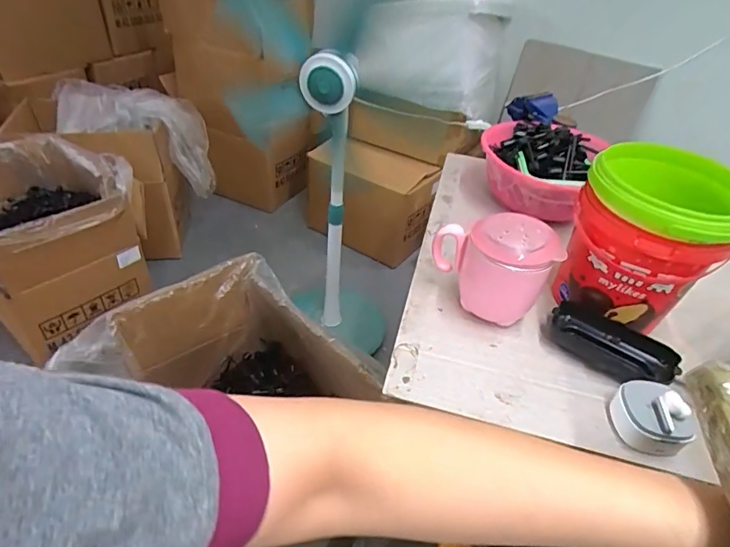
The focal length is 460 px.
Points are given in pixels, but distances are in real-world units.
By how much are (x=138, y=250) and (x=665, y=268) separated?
3.866 feet

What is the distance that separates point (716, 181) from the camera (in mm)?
404

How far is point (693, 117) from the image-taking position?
1.46m

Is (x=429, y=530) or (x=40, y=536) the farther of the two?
(x=429, y=530)

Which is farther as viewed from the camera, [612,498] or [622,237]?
[622,237]

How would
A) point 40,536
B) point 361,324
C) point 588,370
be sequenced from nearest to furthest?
point 40,536 < point 588,370 < point 361,324

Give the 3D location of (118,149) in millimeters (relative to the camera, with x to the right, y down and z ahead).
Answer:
(-735, -369, 1375)

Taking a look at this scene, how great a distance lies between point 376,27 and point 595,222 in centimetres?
102.6

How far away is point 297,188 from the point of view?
191.1cm

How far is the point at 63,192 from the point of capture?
1.30 metres

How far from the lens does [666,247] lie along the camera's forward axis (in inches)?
14.77

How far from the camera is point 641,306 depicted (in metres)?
0.43

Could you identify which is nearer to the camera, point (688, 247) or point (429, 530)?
point (429, 530)

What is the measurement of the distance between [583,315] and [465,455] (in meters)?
0.28

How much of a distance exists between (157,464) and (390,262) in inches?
57.59

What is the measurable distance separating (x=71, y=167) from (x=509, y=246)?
4.090ft

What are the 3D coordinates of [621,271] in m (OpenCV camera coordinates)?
(0.229, -0.002, 0.411)

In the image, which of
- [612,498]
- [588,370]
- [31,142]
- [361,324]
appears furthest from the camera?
[361,324]

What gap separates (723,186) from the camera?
1.322 feet

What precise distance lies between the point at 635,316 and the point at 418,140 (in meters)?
1.19

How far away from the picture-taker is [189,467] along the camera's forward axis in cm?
17.5

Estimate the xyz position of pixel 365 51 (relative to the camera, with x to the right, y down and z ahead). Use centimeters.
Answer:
(0.1, -60.0, 124.3)

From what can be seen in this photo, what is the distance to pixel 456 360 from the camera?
0.42 metres
